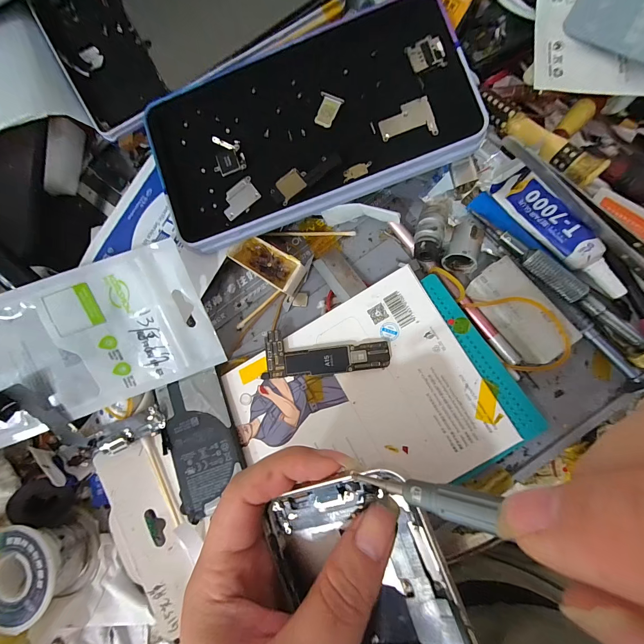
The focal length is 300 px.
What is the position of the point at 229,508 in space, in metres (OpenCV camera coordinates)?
(-0.039, 0.079, 0.128)

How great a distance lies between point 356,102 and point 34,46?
8.29 inches

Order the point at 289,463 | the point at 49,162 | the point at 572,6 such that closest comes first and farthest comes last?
the point at 289,463 → the point at 572,6 → the point at 49,162

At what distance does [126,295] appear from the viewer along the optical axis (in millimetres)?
175

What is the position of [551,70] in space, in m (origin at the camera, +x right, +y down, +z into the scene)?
(0.128, -0.140, 0.169)

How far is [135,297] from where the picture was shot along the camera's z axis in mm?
176

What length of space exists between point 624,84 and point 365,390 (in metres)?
0.225

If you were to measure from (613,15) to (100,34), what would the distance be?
12.23 inches

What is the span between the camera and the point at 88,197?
0.221m

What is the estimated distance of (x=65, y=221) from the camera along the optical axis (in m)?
0.211

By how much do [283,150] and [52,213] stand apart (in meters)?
0.161

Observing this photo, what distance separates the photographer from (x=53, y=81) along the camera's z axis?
19.3cm

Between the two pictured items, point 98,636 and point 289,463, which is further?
point 98,636

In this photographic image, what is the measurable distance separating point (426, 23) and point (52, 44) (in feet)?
0.777

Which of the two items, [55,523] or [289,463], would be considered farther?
[55,523]

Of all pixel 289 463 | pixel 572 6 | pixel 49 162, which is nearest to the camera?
pixel 289 463

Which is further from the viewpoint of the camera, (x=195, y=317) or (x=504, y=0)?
(x=504, y=0)

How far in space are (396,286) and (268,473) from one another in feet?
0.410

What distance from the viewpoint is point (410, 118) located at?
0.177m

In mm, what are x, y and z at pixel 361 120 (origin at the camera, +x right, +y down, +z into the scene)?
(24, -121, 181)

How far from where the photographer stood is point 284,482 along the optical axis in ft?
0.427

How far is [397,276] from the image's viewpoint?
188 millimetres

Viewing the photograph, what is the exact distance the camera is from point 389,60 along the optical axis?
17.9 cm
